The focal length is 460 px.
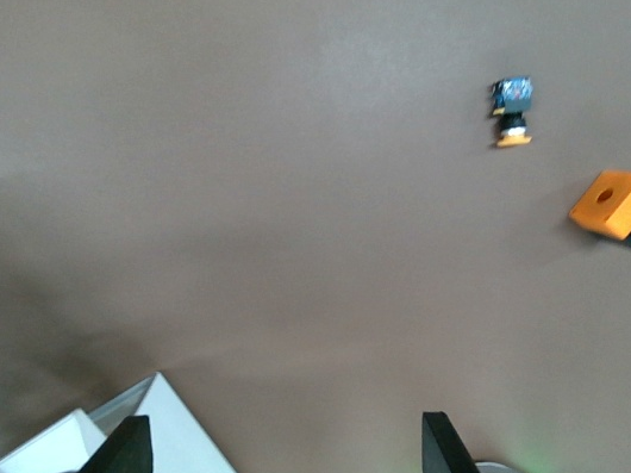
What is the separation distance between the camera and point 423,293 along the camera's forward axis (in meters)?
0.619

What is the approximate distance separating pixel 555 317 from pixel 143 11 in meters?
0.657

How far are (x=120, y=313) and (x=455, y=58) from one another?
0.529 meters

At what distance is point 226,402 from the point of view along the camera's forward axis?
2.069 feet

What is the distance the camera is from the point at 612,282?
0.633m

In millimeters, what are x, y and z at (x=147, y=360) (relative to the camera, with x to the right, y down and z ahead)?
(-226, 167, 611)

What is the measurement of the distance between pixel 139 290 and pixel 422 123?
0.416 meters

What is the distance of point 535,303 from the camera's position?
632 mm

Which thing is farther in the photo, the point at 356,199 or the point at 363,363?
the point at 363,363

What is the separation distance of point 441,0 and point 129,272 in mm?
504

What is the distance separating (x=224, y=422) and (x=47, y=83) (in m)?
0.485

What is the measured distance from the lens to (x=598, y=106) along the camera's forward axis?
583 mm

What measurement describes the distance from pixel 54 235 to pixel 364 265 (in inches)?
15.52

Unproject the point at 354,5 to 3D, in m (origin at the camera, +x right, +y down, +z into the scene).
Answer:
(0.045, -0.268, 0.543)

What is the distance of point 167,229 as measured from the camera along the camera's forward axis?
0.580 metres

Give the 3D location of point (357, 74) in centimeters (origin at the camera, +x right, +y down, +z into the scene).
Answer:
(5.1, -19.4, 55.9)

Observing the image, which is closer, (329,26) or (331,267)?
(329,26)

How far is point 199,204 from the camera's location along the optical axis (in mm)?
577

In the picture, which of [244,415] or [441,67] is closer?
[441,67]

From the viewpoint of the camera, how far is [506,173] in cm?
59.3

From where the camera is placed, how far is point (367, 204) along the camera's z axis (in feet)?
1.936
